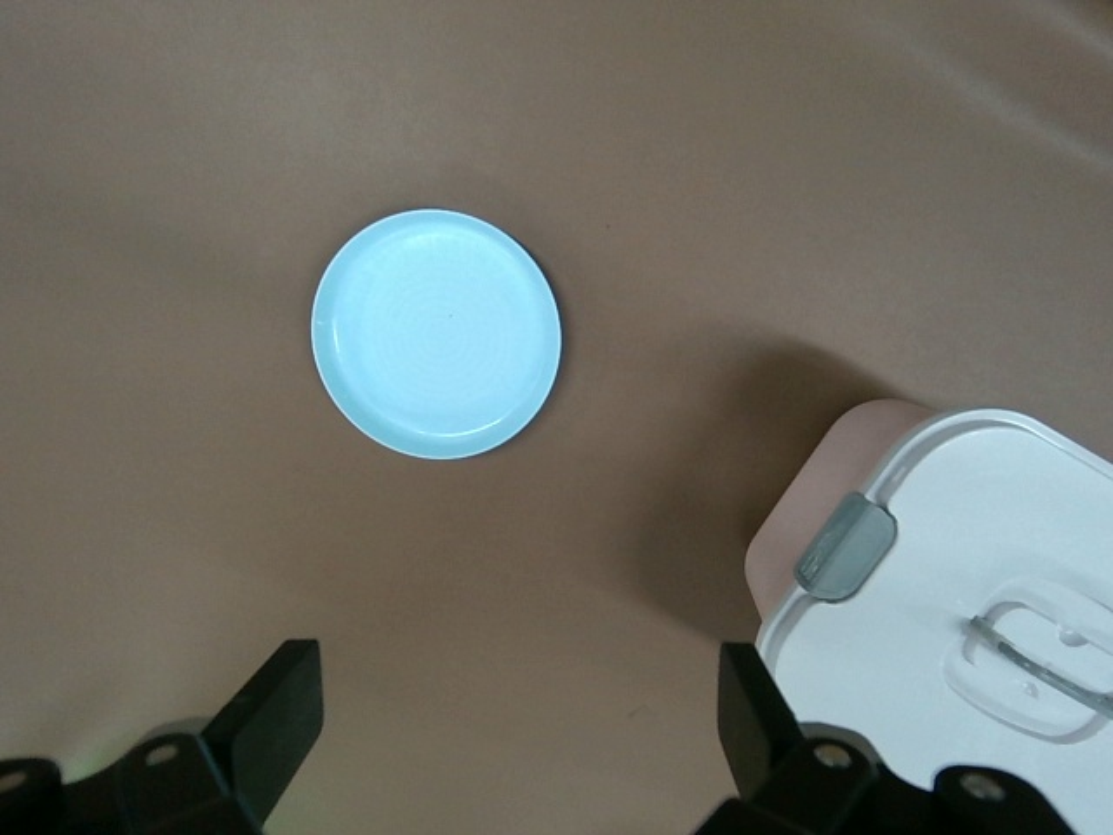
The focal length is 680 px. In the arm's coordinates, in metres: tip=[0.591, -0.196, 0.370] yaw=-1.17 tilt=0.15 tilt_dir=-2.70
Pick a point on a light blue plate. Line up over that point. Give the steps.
Light blue plate: at (435, 312)
Spot straight below the gripper: (544, 394)
Gap right in the image ~ -0.081 m
Gap up in the image ~ 0.063 m
Image right, in the arm's axes = (cos(yaw), sin(yaw)) = (cos(-1.17), sin(-1.17)) = (0.390, -0.921)
Image up, in the arm's axes = (-sin(yaw), cos(yaw)) = (0.921, 0.390)
Move = gap right * image right + gap up * image up = -0.081 * (0.390, -0.921) + 0.063 * (0.921, 0.390) = (0.026, 0.099) m
Target = tip + move = (0.591, -0.196) + (0.026, 0.099) = (0.617, -0.097) m
Distance to move = sqrt(0.026**2 + 0.099**2) = 0.102 m
Lined up before moving (within 0.02 m)? 0.102 >= 0.02, so no
